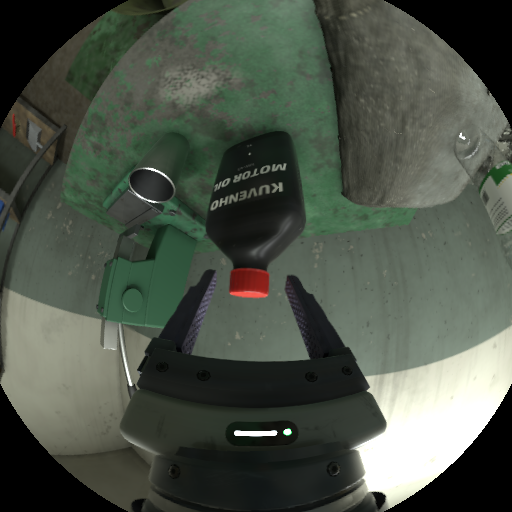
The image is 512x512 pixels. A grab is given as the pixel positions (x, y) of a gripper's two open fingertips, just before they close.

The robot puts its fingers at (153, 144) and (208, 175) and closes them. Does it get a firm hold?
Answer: No

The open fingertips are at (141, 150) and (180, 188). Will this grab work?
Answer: Yes

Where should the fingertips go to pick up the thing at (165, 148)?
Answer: [[133, 160], [183, 184]]

